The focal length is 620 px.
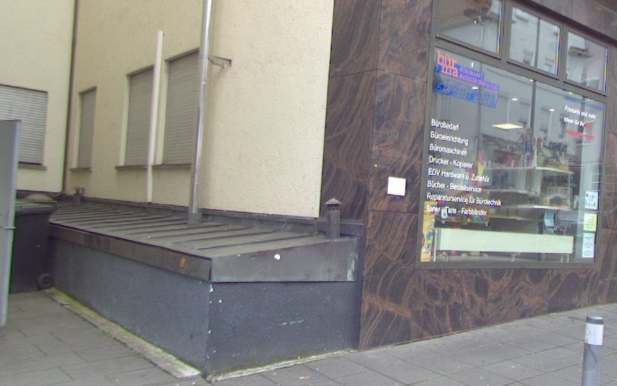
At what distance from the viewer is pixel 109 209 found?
1082 cm

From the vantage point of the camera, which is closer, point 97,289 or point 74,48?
point 97,289

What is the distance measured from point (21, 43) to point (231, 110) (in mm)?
7896

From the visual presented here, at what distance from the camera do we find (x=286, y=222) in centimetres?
648

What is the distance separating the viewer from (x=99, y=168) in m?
11.9

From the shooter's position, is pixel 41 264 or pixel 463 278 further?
pixel 41 264

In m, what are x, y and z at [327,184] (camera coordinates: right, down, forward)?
(0.19, -0.07, 5.97)

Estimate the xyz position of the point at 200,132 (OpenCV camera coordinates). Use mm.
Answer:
(-1265, -695, 7519)

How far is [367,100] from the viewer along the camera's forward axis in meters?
5.50

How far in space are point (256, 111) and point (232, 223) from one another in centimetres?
129

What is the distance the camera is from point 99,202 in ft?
39.0

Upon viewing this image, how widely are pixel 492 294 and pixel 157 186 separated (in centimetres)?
534

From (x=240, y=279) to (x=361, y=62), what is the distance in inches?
87.6

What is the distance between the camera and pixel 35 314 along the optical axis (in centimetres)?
675

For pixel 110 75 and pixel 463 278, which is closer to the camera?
pixel 463 278

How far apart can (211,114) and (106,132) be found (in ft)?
14.2

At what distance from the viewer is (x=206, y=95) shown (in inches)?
307

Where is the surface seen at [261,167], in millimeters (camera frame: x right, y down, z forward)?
(-512, -274, 7001)

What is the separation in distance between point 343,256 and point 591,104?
4.56 metres

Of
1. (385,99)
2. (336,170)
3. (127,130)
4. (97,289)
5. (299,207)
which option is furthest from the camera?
(127,130)

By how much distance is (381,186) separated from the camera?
17.8 ft

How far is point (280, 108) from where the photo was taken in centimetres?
677

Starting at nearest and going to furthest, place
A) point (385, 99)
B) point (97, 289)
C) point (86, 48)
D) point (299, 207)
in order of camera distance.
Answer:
point (385, 99) < point (299, 207) < point (97, 289) < point (86, 48)
